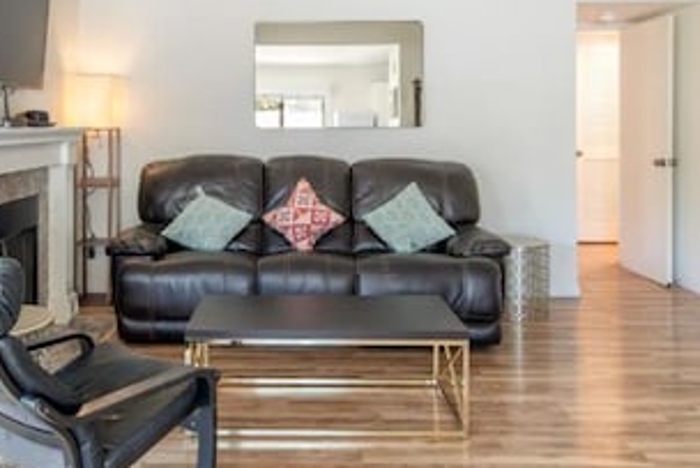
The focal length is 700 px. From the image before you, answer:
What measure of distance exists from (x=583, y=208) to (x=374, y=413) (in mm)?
4823

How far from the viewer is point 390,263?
379cm

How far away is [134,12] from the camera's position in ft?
15.2

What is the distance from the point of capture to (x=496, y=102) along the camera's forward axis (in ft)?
15.9

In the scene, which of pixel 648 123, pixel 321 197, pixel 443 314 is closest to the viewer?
pixel 443 314

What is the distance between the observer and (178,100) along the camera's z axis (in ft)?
15.5

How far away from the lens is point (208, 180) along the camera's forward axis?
4.36 meters

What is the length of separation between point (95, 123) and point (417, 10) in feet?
7.59

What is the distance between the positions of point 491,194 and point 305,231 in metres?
1.43

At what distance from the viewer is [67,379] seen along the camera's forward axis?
217 centimetres

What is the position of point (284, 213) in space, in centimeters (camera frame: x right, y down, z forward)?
(-41, -14, 431)

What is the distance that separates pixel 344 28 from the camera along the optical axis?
4.71 m

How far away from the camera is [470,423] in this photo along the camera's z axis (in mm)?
2930

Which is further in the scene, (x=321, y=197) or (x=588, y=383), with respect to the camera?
(x=321, y=197)

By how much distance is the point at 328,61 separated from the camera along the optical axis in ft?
15.4

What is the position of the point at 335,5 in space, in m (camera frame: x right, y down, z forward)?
(-0.11, -1.58, 4.70)

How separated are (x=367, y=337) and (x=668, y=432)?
1247 mm

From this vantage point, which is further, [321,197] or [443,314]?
[321,197]

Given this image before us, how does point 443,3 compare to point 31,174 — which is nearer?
point 31,174

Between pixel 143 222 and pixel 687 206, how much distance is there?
12.4ft

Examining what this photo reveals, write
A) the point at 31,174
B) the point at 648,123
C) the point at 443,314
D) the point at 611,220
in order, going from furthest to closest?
the point at 611,220
the point at 648,123
the point at 31,174
the point at 443,314

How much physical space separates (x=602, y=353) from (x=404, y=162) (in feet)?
5.24

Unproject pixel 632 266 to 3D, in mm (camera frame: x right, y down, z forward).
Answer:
(2245, 231, 5862)
